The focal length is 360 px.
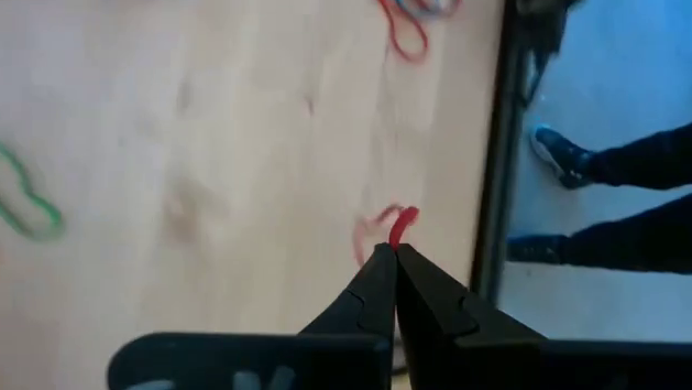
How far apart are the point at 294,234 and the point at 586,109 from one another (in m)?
1.332

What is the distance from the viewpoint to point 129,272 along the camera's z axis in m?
0.239

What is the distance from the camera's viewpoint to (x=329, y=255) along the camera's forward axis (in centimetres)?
26.2

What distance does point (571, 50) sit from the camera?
3.965 feet

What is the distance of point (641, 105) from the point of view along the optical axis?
49.53 inches

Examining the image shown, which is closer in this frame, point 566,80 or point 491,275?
point 491,275

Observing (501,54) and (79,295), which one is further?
(501,54)

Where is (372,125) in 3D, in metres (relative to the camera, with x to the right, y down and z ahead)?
(0.020, -0.053, 0.272)

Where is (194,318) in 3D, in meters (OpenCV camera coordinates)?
(-0.105, 0.085, 0.244)

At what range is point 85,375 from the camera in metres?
0.231

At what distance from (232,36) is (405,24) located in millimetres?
132

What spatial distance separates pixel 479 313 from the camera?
0.209 ft

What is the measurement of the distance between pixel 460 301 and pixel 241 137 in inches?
8.64

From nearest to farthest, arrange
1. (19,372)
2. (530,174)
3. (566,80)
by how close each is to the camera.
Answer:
(19,372) → (530,174) → (566,80)

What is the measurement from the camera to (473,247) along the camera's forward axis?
28.2cm

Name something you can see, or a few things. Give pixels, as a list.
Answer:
- red rubber band [404, 221]

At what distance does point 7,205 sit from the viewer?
0.751ft

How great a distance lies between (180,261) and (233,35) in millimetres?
164
